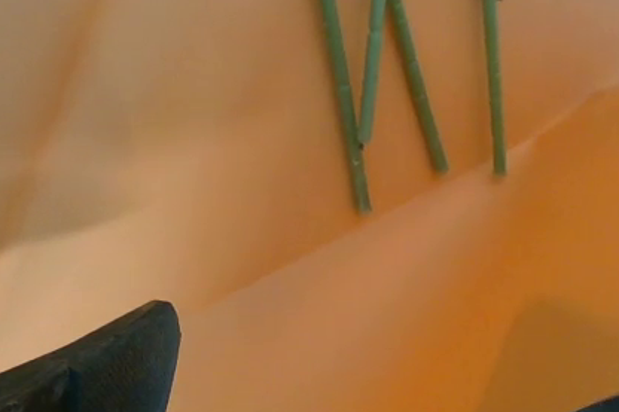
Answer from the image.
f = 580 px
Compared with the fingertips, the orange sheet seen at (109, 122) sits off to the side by seven centimetres left.
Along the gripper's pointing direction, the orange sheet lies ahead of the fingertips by five centimetres.
